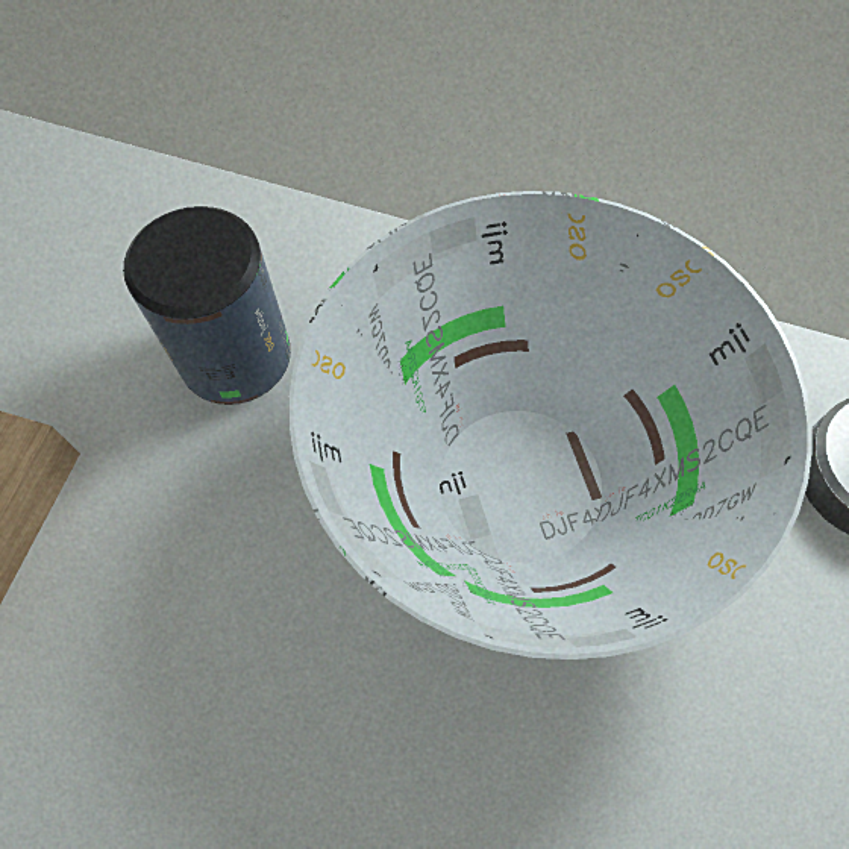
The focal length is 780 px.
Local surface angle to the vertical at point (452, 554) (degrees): 32°
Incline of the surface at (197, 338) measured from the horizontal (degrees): 90°
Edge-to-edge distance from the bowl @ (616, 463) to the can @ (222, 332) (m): 0.050 metres
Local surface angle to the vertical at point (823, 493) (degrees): 1°
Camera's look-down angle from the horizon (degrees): 65°
